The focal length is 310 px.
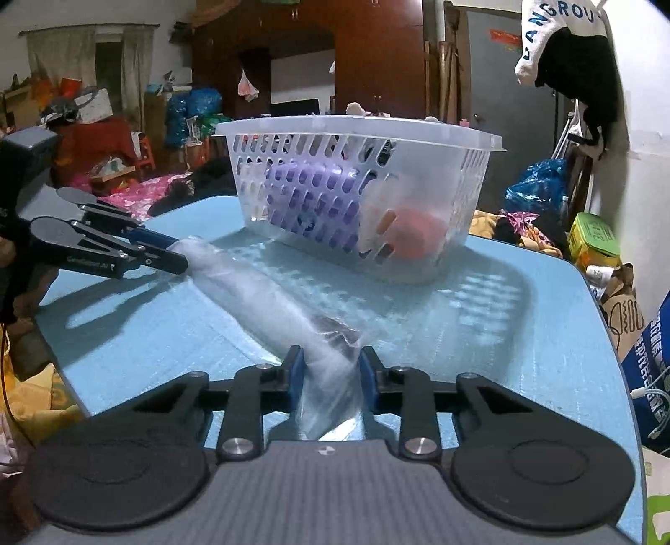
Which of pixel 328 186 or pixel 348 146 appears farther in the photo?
pixel 328 186

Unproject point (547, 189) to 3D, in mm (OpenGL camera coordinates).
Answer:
(1028, 431, -1189)

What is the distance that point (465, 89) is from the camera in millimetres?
2148

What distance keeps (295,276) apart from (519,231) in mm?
1169

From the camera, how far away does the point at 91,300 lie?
22.5 centimetres

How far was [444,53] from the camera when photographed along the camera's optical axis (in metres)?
2.095

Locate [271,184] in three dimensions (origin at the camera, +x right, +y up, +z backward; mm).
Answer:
(-60, 96, -300)

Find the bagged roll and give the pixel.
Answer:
[268, 294]

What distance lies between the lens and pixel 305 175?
0.868 ft

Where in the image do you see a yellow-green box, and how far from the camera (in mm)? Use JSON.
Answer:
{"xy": [594, 239], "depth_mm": 797}

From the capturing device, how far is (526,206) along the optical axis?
125.8cm

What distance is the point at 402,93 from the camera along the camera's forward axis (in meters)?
2.115

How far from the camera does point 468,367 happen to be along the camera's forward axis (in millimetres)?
170

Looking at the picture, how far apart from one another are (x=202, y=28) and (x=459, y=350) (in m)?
4.164

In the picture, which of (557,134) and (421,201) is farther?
(557,134)

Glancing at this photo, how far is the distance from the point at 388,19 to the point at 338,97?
2.766ft

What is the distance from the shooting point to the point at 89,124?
202.7cm

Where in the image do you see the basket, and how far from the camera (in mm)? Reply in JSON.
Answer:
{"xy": [419, 130], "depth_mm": 179}

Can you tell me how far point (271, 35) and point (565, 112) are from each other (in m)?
2.776

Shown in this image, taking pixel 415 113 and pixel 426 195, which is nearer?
pixel 426 195
